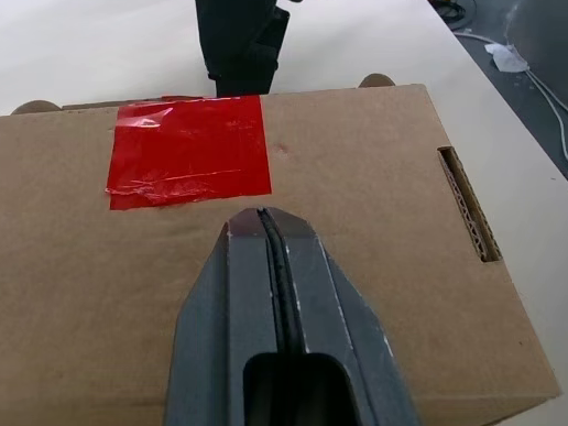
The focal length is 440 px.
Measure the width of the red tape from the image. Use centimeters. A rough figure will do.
4cm
